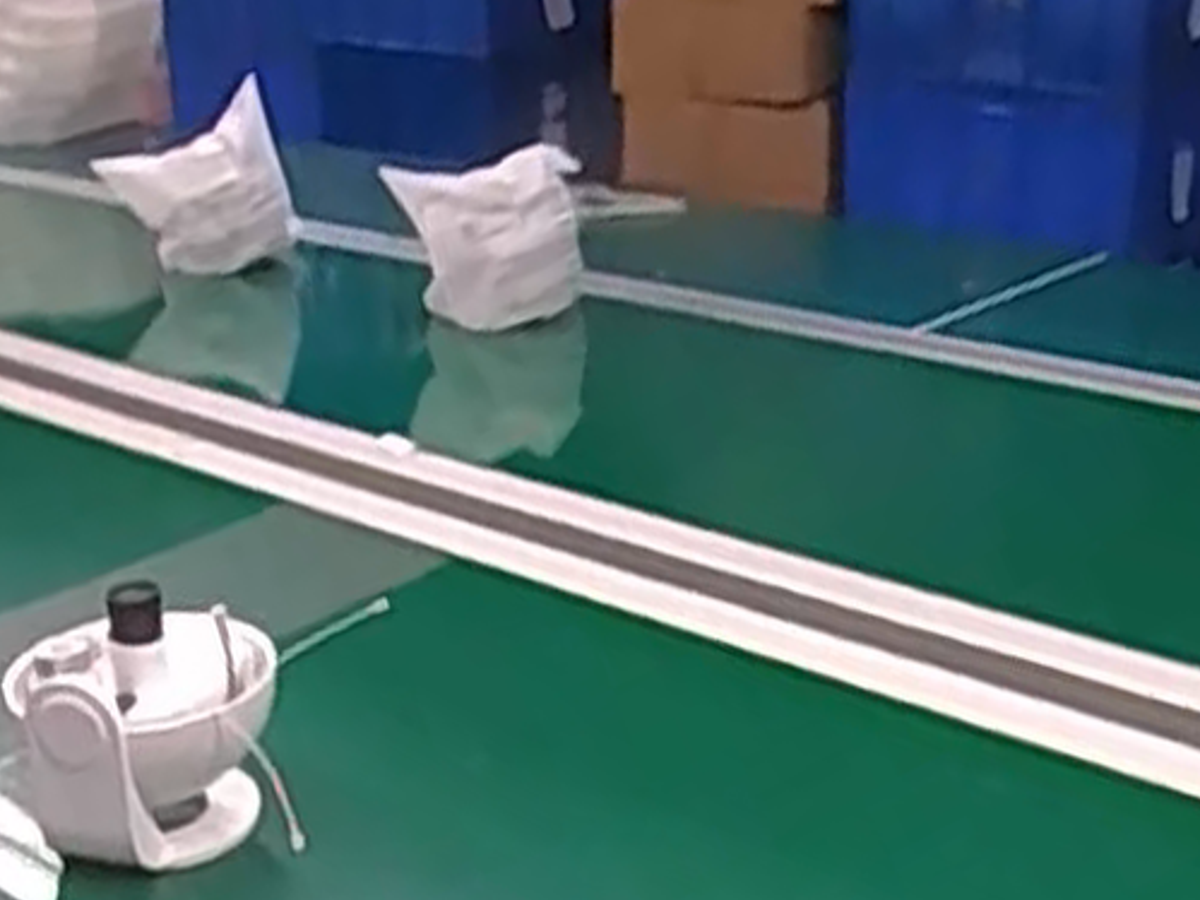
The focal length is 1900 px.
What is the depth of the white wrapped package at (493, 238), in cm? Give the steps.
Endpoints: (378, 171), (577, 171)
Real size ≈ 17.1 cm
Apparent size = 577 - 378 = 199 px
Depth = focal length · real size / apparent size = 1900 · 17.1 / 199 = 163.3 cm
